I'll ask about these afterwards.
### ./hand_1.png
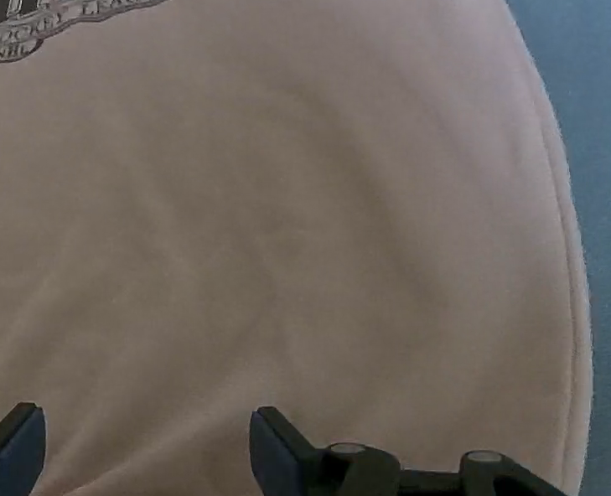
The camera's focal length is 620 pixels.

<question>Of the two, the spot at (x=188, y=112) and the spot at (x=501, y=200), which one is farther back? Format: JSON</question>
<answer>{"result": "spot at (x=188, y=112)"}</answer>
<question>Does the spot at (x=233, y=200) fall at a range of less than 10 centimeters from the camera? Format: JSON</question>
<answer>{"result": false}</answer>
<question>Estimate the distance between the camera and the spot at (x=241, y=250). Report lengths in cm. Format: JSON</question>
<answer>{"result_cm": 20.6}</answer>
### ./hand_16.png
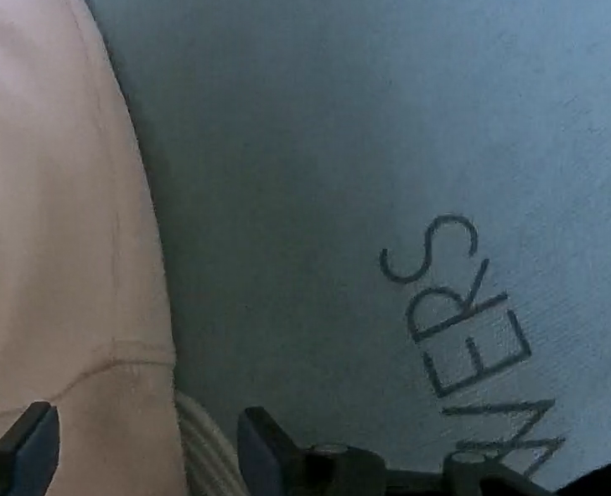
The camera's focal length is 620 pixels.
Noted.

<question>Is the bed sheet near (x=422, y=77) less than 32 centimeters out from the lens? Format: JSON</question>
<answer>{"result": true}</answer>
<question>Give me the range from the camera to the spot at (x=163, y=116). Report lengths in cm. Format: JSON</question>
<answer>{"result_cm": 21.3}</answer>
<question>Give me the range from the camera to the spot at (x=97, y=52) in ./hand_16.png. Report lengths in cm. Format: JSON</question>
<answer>{"result_cm": 22.7}</answer>
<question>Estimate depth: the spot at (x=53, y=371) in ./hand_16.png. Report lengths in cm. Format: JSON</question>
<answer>{"result_cm": 18.7}</answer>
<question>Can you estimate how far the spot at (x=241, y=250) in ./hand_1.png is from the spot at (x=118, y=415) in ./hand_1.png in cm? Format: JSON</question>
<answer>{"result_cm": 6.8}</answer>
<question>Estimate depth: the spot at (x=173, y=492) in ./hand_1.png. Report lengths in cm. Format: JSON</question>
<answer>{"result_cm": 17.3}</answer>
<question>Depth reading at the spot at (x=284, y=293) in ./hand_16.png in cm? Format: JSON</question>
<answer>{"result_cm": 18.0}</answer>
